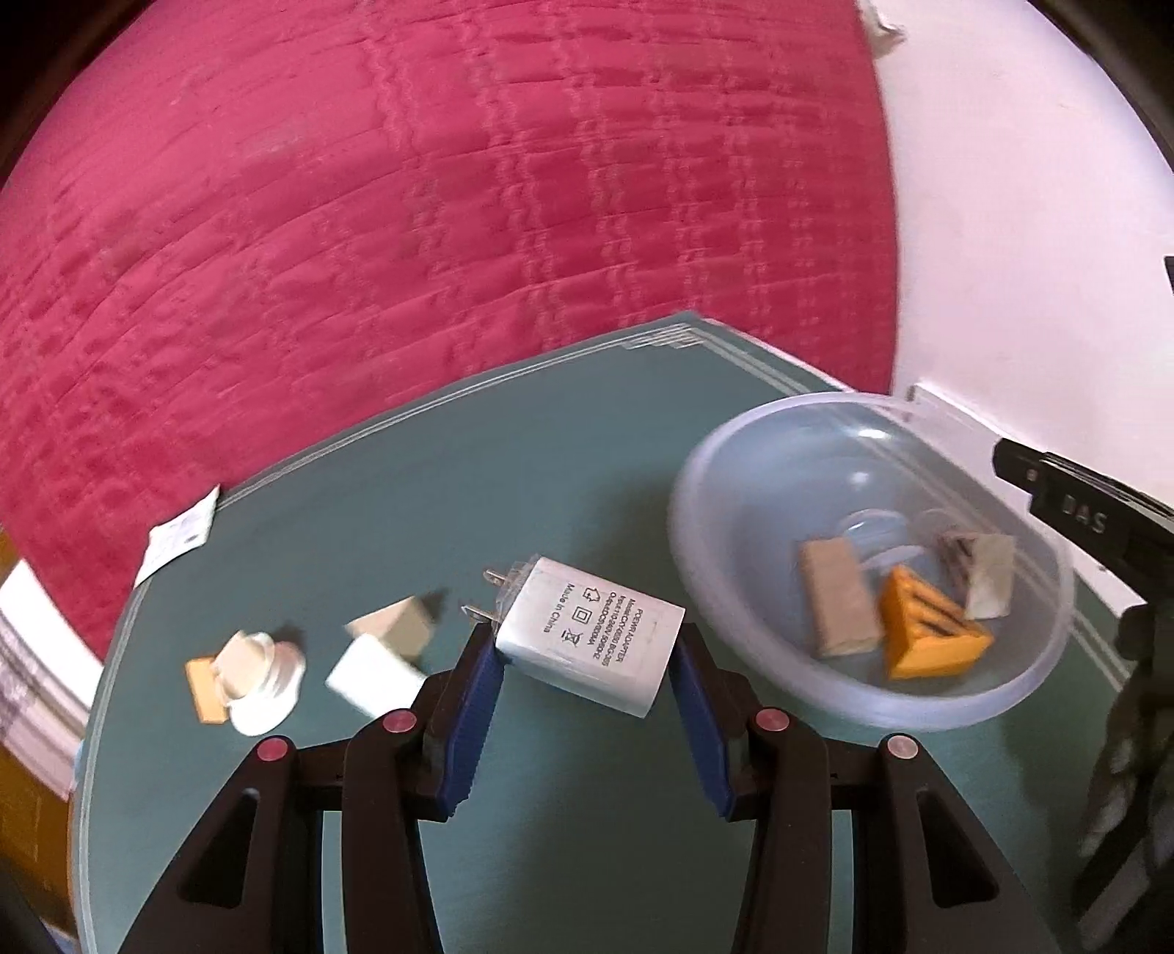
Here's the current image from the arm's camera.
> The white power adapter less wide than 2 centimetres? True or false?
false
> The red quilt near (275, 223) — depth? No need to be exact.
Its depth is about 31 centimetres.
